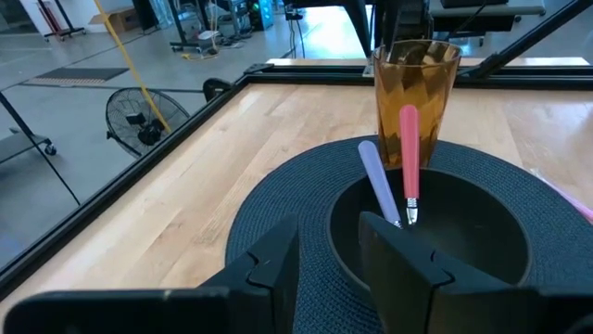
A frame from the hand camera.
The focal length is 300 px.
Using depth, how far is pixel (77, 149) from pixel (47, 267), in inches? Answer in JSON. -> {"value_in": 100.6}
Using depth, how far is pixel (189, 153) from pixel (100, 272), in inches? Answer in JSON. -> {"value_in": 9.4}
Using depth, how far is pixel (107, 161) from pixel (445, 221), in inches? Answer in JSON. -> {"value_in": 97.1}
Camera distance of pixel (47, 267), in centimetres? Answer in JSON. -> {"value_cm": 35.0}
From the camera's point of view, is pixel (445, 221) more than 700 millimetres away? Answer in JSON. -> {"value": false}
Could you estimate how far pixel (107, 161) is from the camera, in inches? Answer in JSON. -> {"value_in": 86.6}
